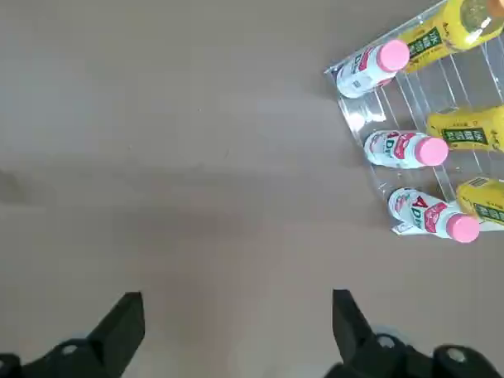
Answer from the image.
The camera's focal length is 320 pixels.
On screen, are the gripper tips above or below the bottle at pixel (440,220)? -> Below
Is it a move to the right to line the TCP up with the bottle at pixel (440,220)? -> Yep
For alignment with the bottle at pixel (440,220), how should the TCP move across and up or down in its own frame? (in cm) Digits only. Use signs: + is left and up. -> (-27.9, -4.1)
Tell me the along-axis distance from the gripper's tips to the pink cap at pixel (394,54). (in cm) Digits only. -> 28.8
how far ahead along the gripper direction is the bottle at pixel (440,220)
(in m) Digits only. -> 0.319
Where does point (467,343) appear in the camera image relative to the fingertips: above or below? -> Below
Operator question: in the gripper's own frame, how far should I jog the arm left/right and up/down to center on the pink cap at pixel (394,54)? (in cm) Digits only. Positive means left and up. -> (-18.6, 18.9)
